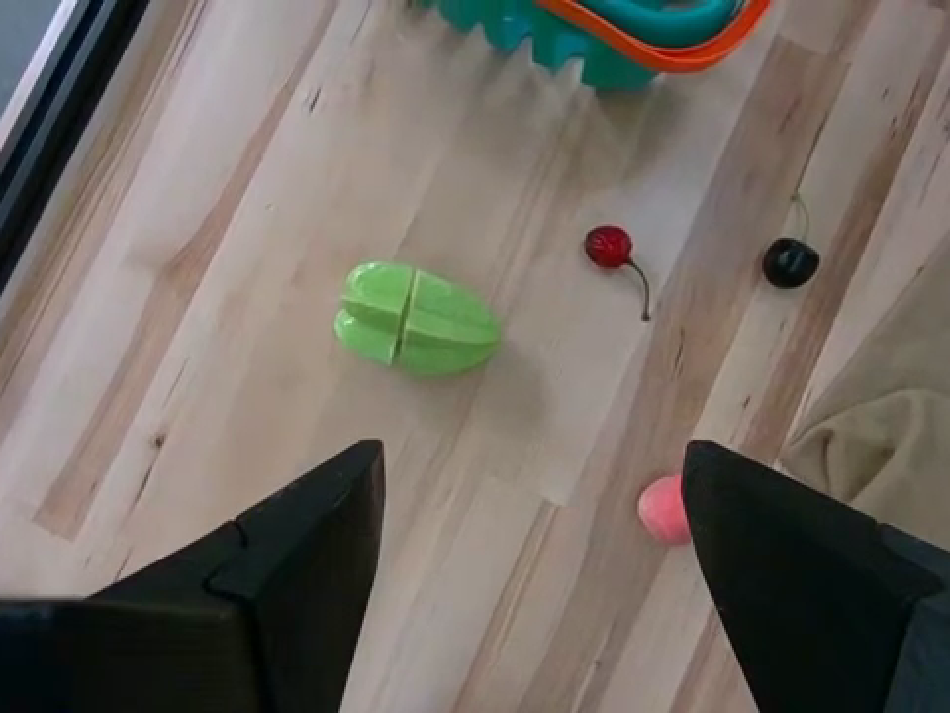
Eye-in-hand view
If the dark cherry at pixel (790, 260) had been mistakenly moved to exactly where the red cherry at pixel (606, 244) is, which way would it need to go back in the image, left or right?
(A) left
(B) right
(B)

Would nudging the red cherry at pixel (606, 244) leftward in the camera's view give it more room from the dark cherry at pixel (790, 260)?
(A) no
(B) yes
(B)

